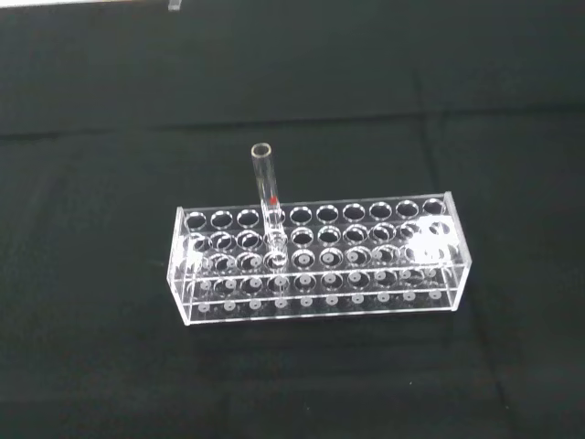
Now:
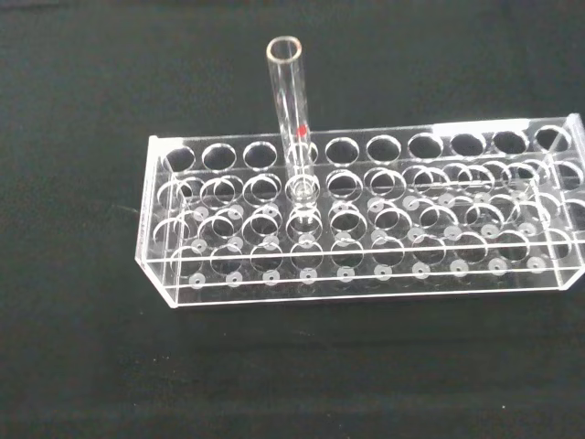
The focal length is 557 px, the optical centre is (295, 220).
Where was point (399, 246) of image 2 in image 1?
[339, 276]
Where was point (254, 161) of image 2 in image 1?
[244, 222]
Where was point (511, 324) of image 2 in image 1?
[418, 332]
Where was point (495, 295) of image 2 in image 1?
[409, 314]
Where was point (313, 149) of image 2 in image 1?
[282, 214]
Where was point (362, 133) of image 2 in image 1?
[314, 204]
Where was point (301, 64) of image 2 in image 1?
[271, 159]
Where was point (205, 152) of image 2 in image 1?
[212, 217]
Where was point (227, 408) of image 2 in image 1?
[222, 388]
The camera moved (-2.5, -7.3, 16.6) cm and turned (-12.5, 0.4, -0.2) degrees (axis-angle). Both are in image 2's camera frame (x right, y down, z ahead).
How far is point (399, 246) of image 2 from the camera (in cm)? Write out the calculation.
Same point in image 1: (339, 276)
Lens distortion: small
Without the rotation = (339, 276) rotated by (12.5, -0.4, 0.2) degrees = (335, 154)
Disparity in y = 154 - 246 = -92 px
Pixels from centre = 154 - 220 = -66 px
Depth = (focal length * move down - pixels from centre * move ahead) / disparity = (557 * (-7.3) - (-66) * 16.6) / (-92) = (-4066.1 - (-1095.6)) / (-92) = -2970.5 / (-92) = 32.3 cm
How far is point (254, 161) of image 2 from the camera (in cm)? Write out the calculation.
Same point in image 1: (244, 222)
Lens distortion: small
Without the rotation = (244, 222) rotated by (12.5, -0.4, 0.2) degrees = (239, 98)
Disparity in y = 98 - 161 = -63 px
Pixels from centre = 98 - 220 = -122 px
Depth = (focal length * move down - pixels from centre * move ahead) / disparity = (557 * (-7.3) - (-122) * 16.6) / (-63) = (-4066.1 - (-2025.2)) / (-63) = -2040.9 / (-63) = 32.4 cm
